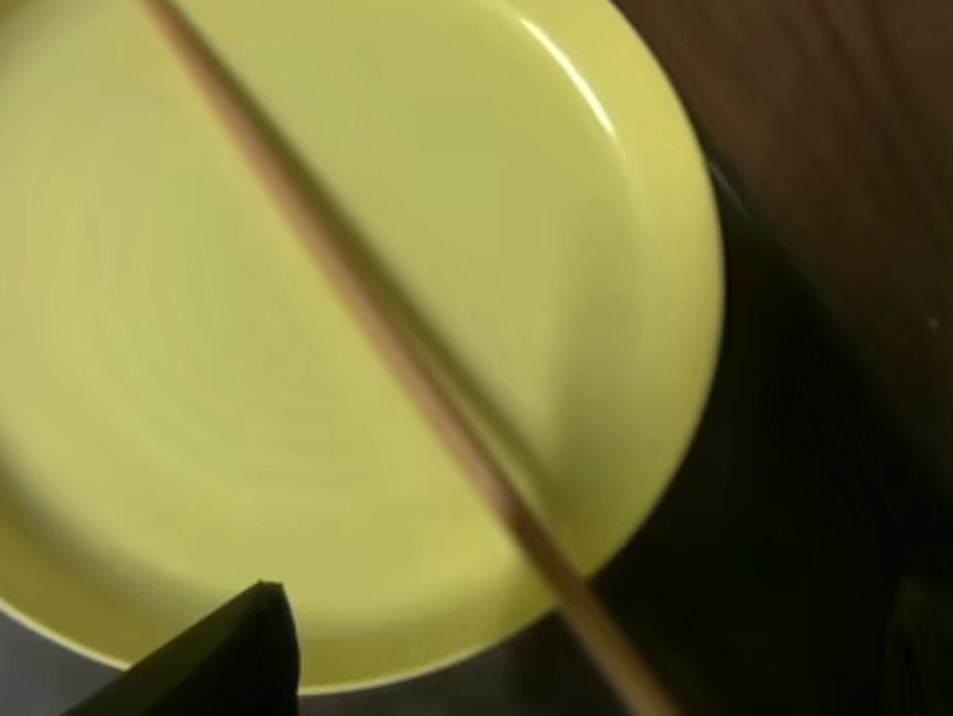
### Does the plate at [83, 347] lie closer than 20 cm to the tips of the claw? Answer yes or no.
yes

### How far left/right must the TCP travel to sit in line with the chopstick at [399, 360]? (in cm) Digits only. Count right as positive.
-4.1

### Quick check: fingertips to the chopstick at [399, 360], along the approach axis, how far? (in cm) Digits only.
10.8

